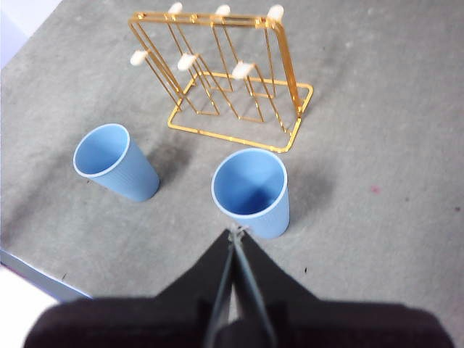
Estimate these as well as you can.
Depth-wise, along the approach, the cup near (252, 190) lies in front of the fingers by 26.3 cm.
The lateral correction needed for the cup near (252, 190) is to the right.
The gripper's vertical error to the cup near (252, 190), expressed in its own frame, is 9.8 cm down.
